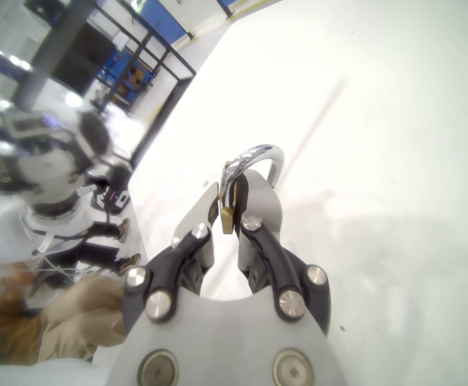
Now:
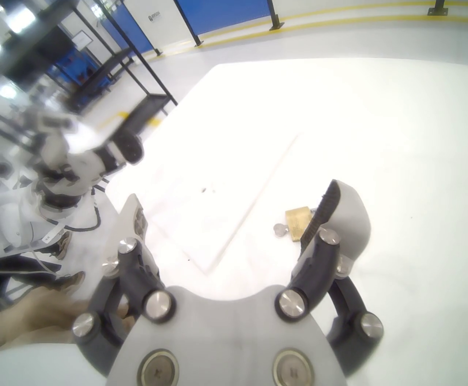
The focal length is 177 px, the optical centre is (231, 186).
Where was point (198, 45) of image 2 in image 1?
[229, 17]
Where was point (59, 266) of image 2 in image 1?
[117, 249]
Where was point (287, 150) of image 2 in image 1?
[324, 111]
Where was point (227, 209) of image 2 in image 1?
hidden
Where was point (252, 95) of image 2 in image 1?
[274, 43]
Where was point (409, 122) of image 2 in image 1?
out of view
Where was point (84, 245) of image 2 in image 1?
[139, 229]
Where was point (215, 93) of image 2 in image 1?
[229, 55]
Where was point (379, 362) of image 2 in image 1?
out of view
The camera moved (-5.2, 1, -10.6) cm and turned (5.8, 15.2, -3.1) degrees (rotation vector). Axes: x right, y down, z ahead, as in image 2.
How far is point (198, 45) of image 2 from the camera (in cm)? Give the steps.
Match in image 1: (229, 17)
Lens distortion: too large to triangulate
Depth ≈ 273.6 cm
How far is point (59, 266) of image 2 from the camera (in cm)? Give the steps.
Match in image 1: (117, 249)
Lens distortion: too large to triangulate
Depth ≈ 107.3 cm
